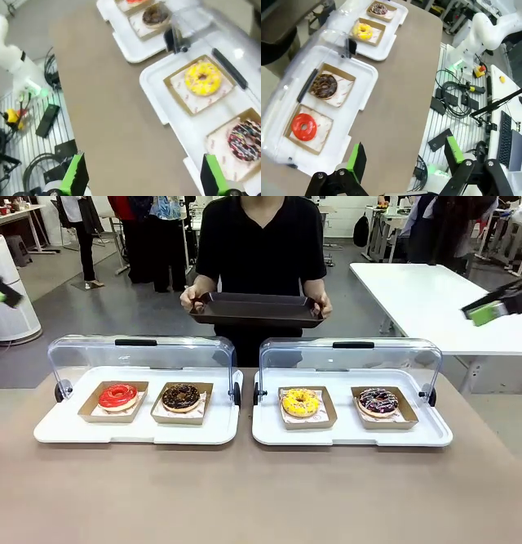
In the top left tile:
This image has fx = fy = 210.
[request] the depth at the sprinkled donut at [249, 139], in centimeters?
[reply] That's 39.1 centimeters.
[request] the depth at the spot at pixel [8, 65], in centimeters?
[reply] That's 78.2 centimeters.
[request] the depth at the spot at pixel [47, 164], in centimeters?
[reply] That's 73.7 centimeters.
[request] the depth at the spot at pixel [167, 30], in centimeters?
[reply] That's 57.2 centimeters.
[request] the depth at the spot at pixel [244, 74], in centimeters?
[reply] That's 30.8 centimeters.
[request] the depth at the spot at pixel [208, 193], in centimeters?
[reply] That's 11.1 centimeters.
